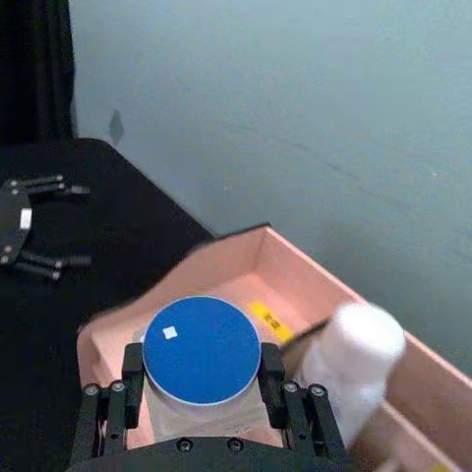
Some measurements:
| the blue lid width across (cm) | 5 |
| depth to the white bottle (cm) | 19 |
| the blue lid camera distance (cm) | 15 |
